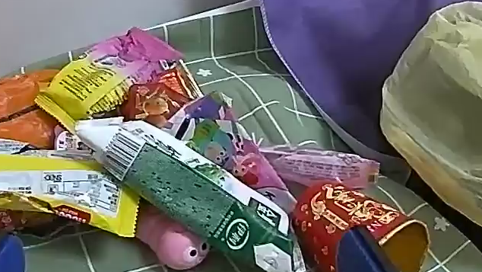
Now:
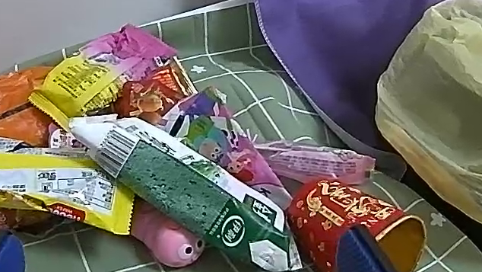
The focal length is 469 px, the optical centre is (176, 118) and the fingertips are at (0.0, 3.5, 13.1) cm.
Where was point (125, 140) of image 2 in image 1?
[131, 143]
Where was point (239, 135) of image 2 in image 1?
[245, 138]
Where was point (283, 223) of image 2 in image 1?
[287, 227]
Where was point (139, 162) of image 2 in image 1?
[145, 165]
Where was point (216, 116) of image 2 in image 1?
[221, 119]
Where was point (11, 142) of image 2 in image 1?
[17, 144]
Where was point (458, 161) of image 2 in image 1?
[461, 166]
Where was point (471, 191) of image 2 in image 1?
[474, 195]
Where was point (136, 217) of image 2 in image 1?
[141, 220]
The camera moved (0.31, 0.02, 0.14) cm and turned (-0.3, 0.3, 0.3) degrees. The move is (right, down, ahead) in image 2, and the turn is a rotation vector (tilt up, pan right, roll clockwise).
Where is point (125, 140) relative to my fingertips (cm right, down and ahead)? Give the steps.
Match in image 1: (131, 143)
Lens distortion: small
With the camera's turn undone = (131, 143) rotated by (0.3, -0.3, -0.3) degrees = (129, 141)
Disparity in x = 129 − 125 = 4 px, too small to triangulate
Depth ≈ 29.3 cm
Right of the camera = (x − centre x) × depth ÷ focal length = (125 − 176) × 29.3 ÷ 469 = -3.2 cm
Down from the camera = (y − centre y) × depth ÷ focal length = (140 − 118) × 29.3 ÷ 469 = 1.4 cm
From the fingertips = (right, down, depth) − fingertips = (-3.2, 1.4, 29.3) − (0.0, 3.5, 13.1) = (-3.2, -2.1, 16.2) cm
Between the fingers? no
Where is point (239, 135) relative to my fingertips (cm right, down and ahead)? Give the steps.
Match in image 1: (245, 138)
Lens distortion: small
With the camera's turn undone = (245, 138) rotated by (0.3, -0.3, -0.3) degrees = (243, 135)
Disparity in x = 243 − 239 = 4 px, too small to triangulate
Depth ≈ 34.4 cm
Right of the camera = (x − centre x) × depth ÷ focal length = (239 − 176) × 34.4 ÷ 469 = 4.6 cm
Down from the camera = (y − centre y) × depth ÷ focal length = (135 − 118) × 34.4 ÷ 469 = 1.2 cm
From the fingertips = (right, down, depth) − fingertips = (4.6, 1.2, 34.4) − (0.0, 3.5, 13.1) = (4.6, -2.3, 21.3) cm
Between the fingers? no
